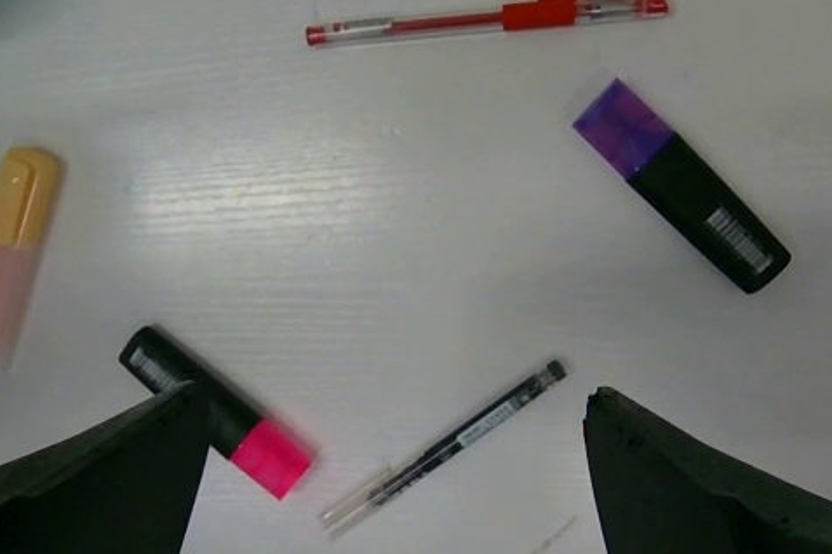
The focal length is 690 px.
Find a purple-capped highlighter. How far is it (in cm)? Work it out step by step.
Pixel: (646, 152)
Edge pixels: (595, 101), (771, 277)
Size in the image = √((771 - 595)² + (277 - 101)²) = 249 px
Actual size ≈ 10.3 cm
Distance = focal length × actual size / size in the image = 690 × 10.3 / 249 = 28.5 cm
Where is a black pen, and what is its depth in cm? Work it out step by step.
Pixel: (380, 490)
Edge pixels: (326, 527), (560, 364)
Size in the image = √((560 - 326)² + (527 - 364)²) = 285 px
Actual size ≈ 14.3 cm
Distance = focal length × actual size / size in the image = 690 × 14.3 / 285 = 34.6 cm
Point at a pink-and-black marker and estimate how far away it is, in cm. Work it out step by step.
Pixel: (244, 434)
Edge pixels: (130, 343), (300, 478)
Size in the image = √((300 - 130)² + (478 - 343)²) = 217 px
Actual size ≈ 10.4 cm
Distance = focal length × actual size / size in the image = 690 × 10.4 / 217 = 33.1 cm
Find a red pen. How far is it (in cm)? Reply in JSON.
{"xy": [577, 7], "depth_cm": 27.6}
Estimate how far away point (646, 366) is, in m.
0.307
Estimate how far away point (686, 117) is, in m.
0.285
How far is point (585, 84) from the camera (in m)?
0.287
